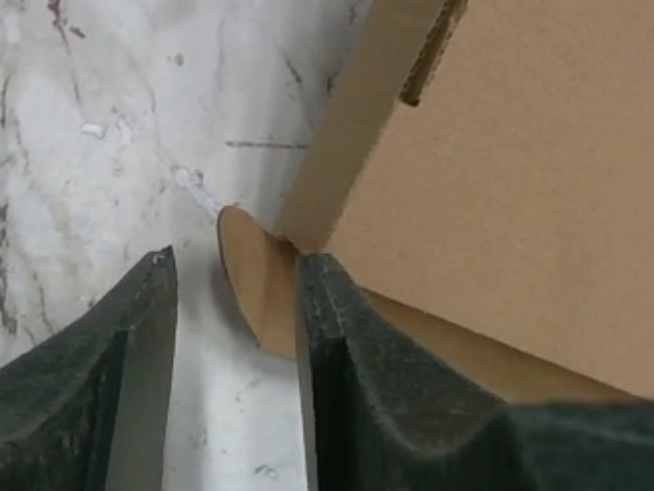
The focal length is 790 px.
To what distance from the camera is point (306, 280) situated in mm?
129

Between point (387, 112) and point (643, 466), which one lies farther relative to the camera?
point (387, 112)

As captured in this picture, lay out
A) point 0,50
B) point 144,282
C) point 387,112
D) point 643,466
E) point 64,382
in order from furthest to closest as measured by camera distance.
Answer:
point 0,50, point 387,112, point 144,282, point 64,382, point 643,466

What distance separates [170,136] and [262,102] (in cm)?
3.0

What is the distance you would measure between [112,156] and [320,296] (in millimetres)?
97

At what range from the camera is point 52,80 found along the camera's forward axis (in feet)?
0.632

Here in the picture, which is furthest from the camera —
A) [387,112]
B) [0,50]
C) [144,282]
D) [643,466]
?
[0,50]

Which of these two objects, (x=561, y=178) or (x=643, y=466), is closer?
(x=643, y=466)

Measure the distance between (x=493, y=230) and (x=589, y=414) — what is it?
0.147 m

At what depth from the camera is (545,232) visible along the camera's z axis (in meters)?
0.186

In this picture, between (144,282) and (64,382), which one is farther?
(144,282)

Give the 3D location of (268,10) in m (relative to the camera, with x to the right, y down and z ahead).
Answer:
(-0.018, -0.070, 0.230)

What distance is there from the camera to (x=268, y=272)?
18.7 cm

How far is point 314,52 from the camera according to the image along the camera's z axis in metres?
0.234

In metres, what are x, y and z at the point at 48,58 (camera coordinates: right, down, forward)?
(-0.071, -0.048, 0.194)

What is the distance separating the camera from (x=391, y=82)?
0.169 metres

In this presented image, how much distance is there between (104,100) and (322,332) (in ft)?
0.393

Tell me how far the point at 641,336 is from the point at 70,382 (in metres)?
0.162

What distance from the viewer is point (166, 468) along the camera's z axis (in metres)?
0.181

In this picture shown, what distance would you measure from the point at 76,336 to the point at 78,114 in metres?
0.108

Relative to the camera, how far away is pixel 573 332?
0.646 feet

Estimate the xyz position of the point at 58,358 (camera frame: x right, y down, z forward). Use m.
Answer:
(-0.032, 0.013, 0.093)

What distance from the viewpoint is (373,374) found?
89 mm
